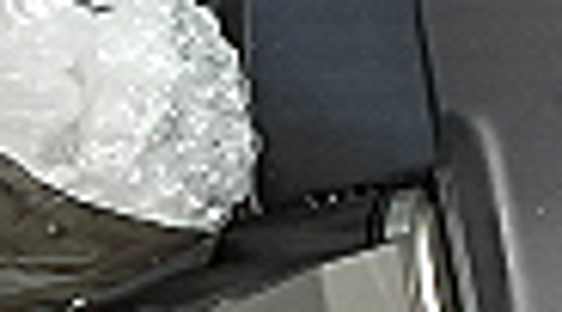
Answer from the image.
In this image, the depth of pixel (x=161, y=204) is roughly 32 centimeters.
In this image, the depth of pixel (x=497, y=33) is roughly 38 centimeters.
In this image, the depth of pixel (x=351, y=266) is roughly 27 centimeters.
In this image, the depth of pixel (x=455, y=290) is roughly 34 centimeters.
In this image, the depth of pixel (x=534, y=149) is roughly 36 centimeters.
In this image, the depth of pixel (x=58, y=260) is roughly 28 centimeters.
